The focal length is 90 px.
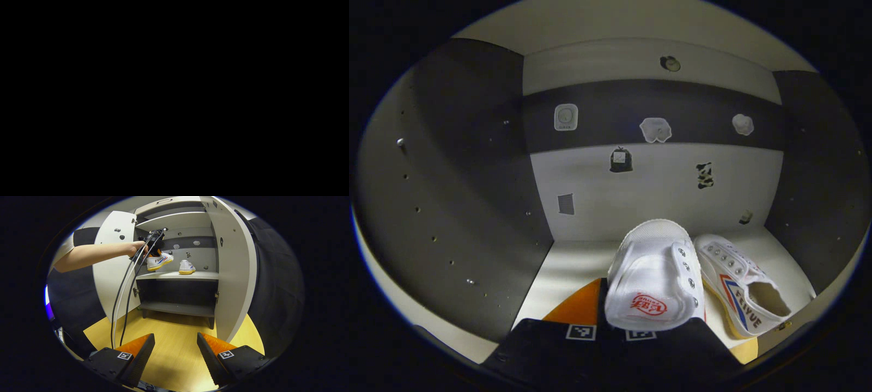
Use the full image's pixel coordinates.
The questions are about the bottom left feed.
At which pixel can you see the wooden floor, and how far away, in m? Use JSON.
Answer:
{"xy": [177, 332], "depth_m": 0.446}

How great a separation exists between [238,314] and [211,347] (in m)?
0.09

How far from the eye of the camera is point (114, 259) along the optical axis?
1.018 ft

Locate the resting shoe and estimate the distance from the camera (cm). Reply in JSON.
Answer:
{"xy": [187, 267], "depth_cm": 35.7}

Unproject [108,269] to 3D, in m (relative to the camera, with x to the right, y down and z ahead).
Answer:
(-0.308, -0.142, 0.296)

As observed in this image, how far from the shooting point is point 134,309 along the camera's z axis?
2.363ft

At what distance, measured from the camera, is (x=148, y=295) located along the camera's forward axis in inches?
24.91

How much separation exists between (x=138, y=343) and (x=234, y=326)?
17.3cm

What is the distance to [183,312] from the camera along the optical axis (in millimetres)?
431

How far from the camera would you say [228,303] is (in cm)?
19.6

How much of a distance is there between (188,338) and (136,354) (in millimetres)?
381

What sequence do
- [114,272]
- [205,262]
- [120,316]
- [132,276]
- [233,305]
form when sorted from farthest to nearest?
[205,262]
[132,276]
[120,316]
[114,272]
[233,305]

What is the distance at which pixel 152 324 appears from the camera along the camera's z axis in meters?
0.53

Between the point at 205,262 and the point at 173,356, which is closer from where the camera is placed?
the point at 173,356

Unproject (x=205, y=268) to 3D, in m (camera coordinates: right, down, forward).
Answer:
(0.218, -0.230, 0.574)

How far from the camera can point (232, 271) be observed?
16.2 centimetres

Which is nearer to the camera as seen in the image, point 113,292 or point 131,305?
point 113,292

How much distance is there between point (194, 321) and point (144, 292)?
0.40m

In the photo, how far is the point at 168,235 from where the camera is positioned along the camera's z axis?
547mm
